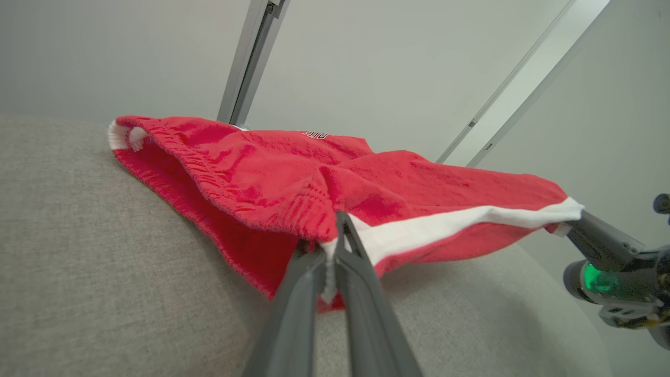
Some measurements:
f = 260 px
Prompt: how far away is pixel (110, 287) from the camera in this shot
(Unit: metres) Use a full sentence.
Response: Relative to the camera, pixel (110, 287) sits at a depth of 0.115 m.

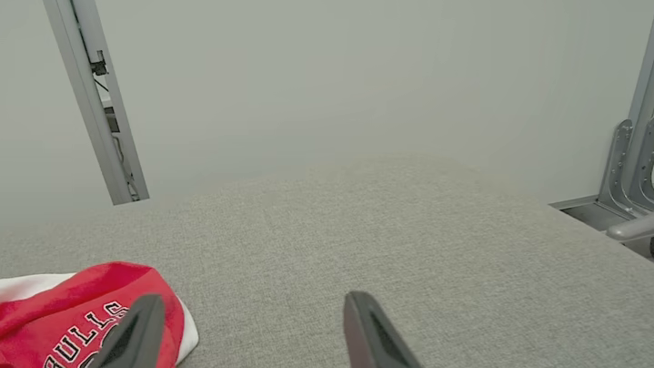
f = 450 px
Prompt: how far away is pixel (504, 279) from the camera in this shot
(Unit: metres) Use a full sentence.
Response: Relative to the camera, pixel (504, 279) sits at a depth of 0.315 m.

